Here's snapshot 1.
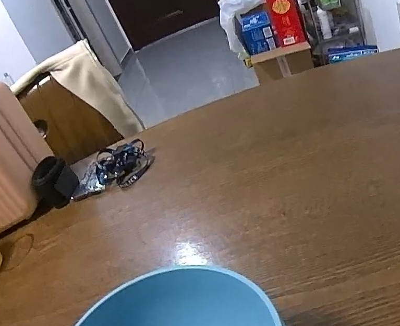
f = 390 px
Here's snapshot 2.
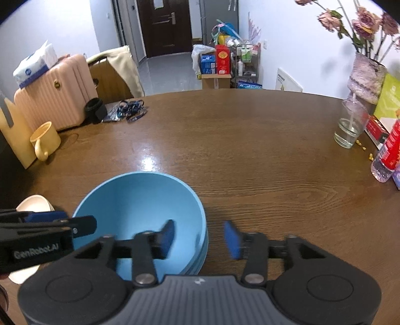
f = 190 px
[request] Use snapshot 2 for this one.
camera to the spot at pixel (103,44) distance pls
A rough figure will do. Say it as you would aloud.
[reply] Seventy-eight inches.
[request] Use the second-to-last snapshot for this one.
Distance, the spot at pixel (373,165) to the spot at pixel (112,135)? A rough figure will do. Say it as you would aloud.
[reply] Twenty-four inches.
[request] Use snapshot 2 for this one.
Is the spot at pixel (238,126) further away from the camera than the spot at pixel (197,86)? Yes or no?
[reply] No.
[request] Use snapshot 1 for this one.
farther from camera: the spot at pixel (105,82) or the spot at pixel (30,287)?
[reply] The spot at pixel (105,82).
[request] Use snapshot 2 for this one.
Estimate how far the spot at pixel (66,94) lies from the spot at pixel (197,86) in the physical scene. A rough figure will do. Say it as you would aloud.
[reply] Ninety-three inches.
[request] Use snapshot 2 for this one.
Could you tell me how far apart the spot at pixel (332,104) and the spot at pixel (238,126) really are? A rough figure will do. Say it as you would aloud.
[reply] Eighteen inches.
